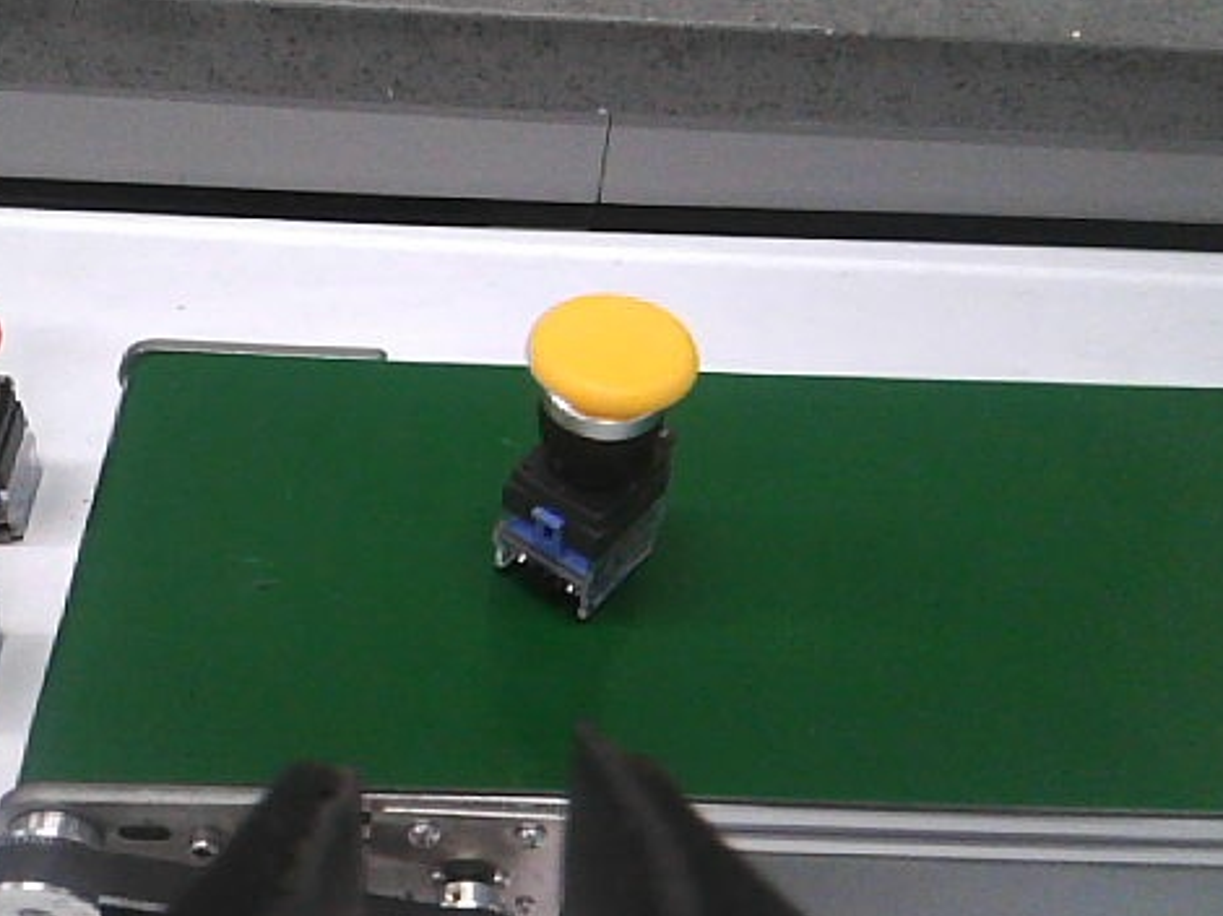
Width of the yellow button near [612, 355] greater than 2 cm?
yes
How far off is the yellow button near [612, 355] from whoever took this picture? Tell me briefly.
From the viewpoint of this photo, the yellow button near [612, 355] is 27.6 cm away.
